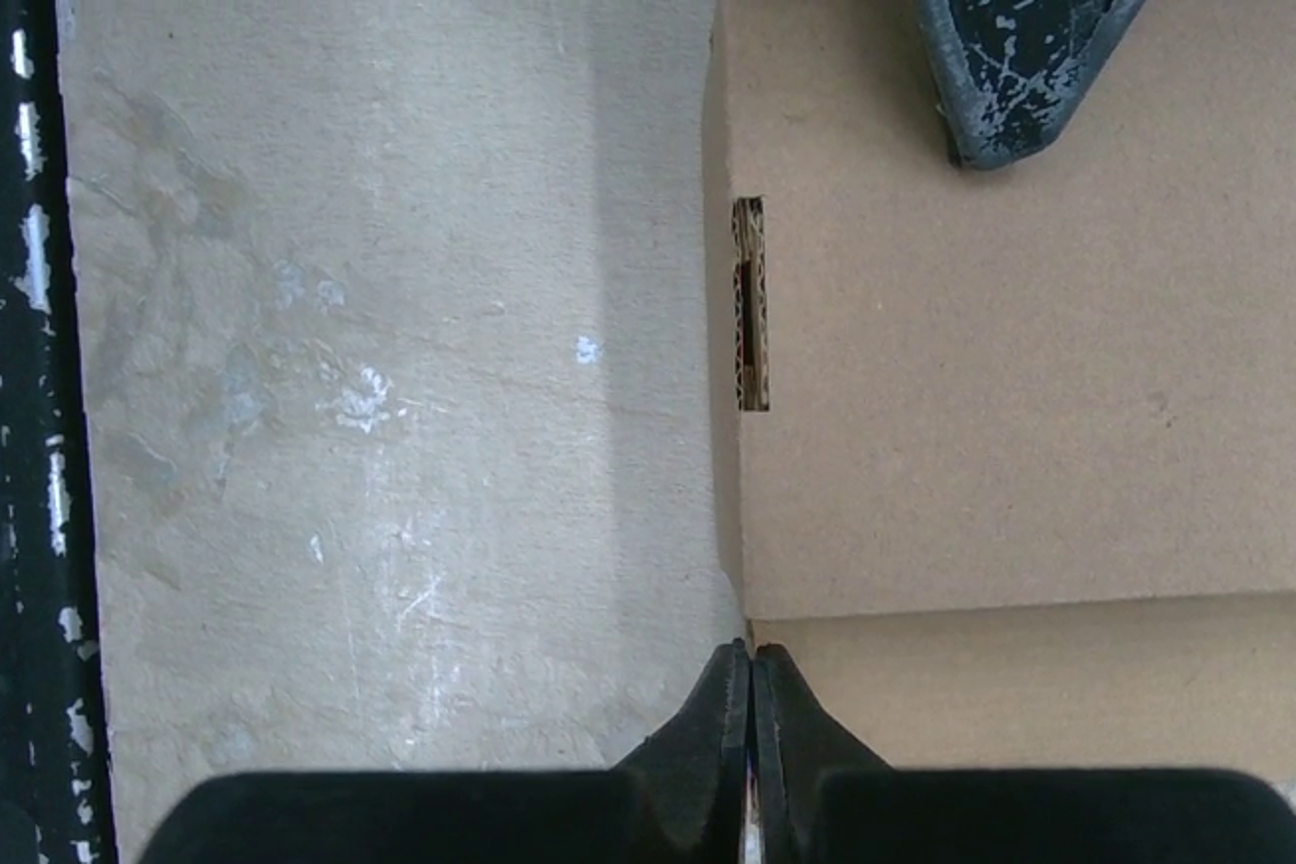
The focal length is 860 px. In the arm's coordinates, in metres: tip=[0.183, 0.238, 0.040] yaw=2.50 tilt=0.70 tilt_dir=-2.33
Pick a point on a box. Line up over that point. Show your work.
Box: pixel (1138, 337)
Going straight down, the gripper lands at: (740, 596)
Error right in the picture ≈ 0.055 m
Error up in the picture ≈ 0.051 m
Picture right, in the arm's axes = (cos(yaw), sin(yaw)) = (cos(2.50), sin(2.50)) = (-0.801, 0.598)
Picture up, in the arm's axes = (-sin(yaw), cos(yaw)) = (-0.598, -0.801)
Move = error right · picture right + error up · picture up = 0.055 · (-0.801, 0.598) + 0.051 · (-0.598, -0.801) = (-0.075, -0.008) m
Target = tip + move = (0.183, 0.238) + (-0.075, -0.008) = (0.108, 0.230) m
Length of the move = √((-0.075)² + (-0.008)²) = 0.075 m
Already lined up (within 0.02 m)? 0.075 ≥ 0.02, so no
